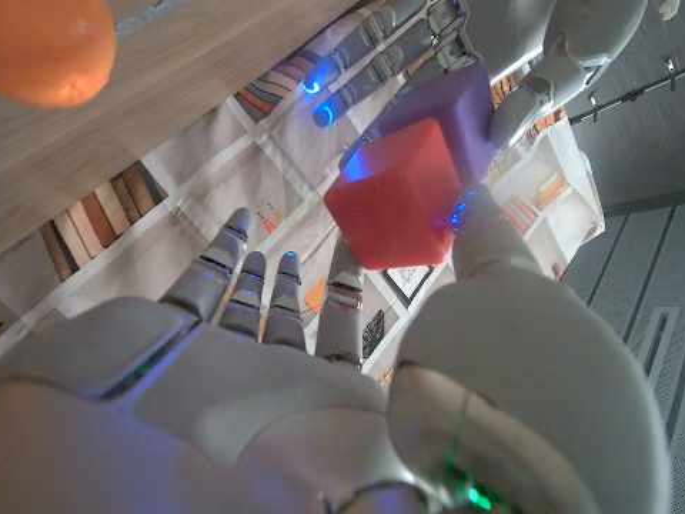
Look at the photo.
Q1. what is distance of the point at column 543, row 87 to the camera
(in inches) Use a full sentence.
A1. The depth of the point at column 543, row 87 is 5.9 in.

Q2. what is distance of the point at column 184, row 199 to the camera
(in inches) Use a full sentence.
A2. The depth of the point at column 184, row 199 is 20.0 in.

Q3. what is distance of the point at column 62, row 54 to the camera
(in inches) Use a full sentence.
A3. The depth of the point at column 62, row 54 is 5.7 in.

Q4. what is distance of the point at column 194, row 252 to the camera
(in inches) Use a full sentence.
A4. The depth of the point at column 194, row 252 is 20.0 in.

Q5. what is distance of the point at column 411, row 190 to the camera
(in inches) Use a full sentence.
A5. The depth of the point at column 411, row 190 is 4.3 in.

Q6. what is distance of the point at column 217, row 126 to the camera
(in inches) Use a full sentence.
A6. The depth of the point at column 217, row 126 is 21.4 in.

